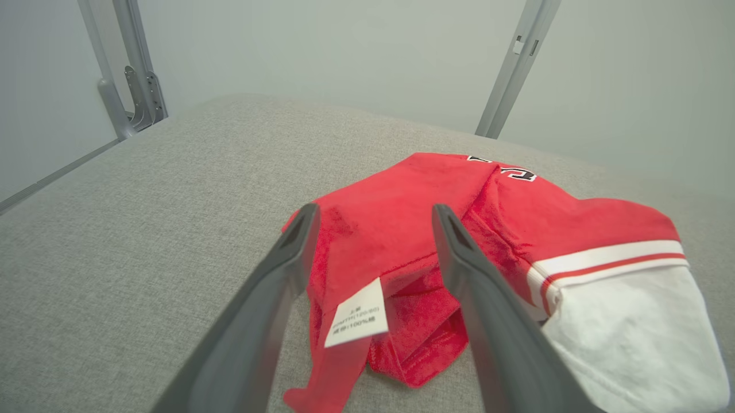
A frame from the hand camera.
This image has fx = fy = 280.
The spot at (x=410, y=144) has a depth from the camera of 36.9 centimeters.
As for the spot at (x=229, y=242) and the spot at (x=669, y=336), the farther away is the spot at (x=229, y=242).
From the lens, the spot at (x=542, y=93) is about 67.2 centimeters away.
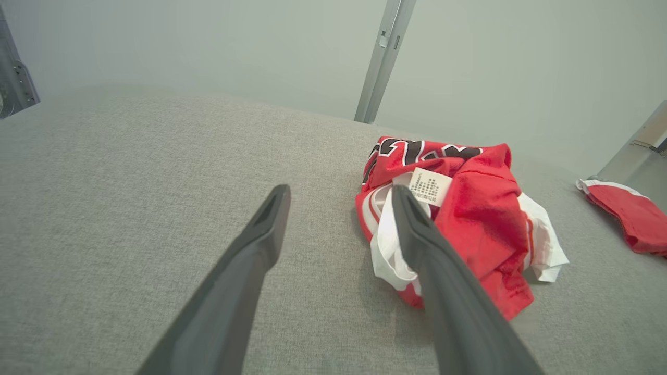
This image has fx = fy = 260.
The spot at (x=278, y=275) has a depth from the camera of 19.8 centimeters.
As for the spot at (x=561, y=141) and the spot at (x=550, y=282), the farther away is the spot at (x=561, y=141).
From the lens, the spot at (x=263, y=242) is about 8.0 centimeters away.
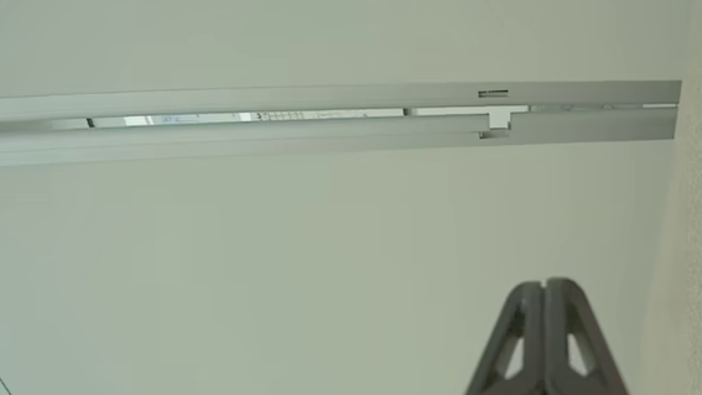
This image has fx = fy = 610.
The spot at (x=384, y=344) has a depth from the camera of 83.5 centimeters.
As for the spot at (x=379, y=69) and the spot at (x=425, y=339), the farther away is the spot at (x=425, y=339).
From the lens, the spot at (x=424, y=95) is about 68.2 centimeters away.
